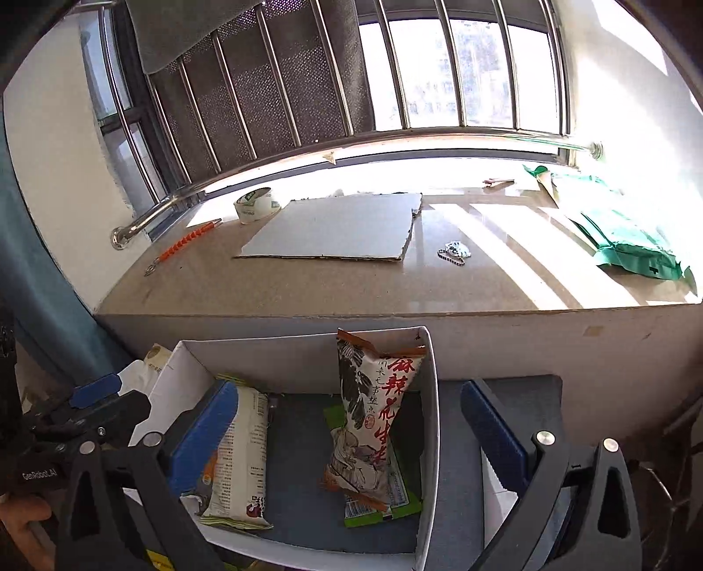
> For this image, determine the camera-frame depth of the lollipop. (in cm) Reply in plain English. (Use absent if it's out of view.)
absent
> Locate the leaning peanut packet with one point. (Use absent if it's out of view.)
(374, 421)
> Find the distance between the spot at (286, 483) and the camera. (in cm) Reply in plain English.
Somewhere near 25.1 centimeters.
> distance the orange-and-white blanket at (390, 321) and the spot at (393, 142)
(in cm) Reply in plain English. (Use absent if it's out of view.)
absent
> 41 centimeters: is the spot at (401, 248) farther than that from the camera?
no
